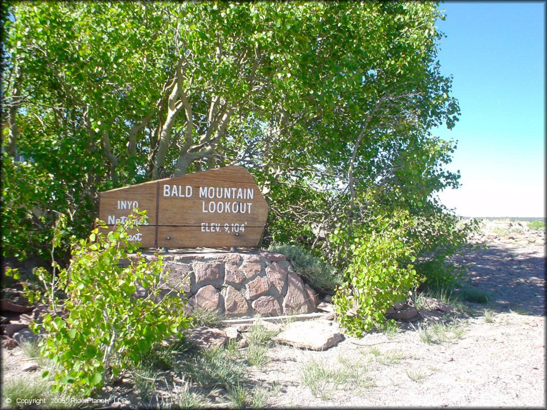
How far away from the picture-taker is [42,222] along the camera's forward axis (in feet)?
20.1

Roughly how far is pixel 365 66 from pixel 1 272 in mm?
6027

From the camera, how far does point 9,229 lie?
545 centimetres

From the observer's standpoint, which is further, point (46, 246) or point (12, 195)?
point (46, 246)

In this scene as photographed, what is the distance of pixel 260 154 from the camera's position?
27.2 ft

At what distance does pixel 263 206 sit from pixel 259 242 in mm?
607

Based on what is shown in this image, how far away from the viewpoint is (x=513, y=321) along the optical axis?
23.1ft

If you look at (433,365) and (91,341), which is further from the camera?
(433,365)

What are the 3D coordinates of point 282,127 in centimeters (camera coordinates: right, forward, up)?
(16, 812, 136)

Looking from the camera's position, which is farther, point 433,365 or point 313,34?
point 313,34

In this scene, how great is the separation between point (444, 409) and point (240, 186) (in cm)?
387

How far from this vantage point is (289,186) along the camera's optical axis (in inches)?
324

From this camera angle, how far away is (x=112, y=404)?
3.77 meters

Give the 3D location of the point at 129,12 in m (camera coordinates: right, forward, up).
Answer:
(-2.06, 6.60, 2.76)

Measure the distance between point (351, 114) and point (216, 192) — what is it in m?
2.82

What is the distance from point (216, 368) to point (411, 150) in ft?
14.6

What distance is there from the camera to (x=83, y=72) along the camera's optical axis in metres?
6.07

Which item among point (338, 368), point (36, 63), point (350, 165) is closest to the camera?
point (338, 368)

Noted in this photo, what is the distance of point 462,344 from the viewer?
5.73 metres

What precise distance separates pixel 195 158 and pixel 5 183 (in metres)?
3.00

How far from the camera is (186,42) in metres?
6.66

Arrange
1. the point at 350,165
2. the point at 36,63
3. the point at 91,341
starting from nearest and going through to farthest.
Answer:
1. the point at 91,341
2. the point at 36,63
3. the point at 350,165

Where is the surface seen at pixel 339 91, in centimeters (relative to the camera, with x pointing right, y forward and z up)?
(98, 684, 169)
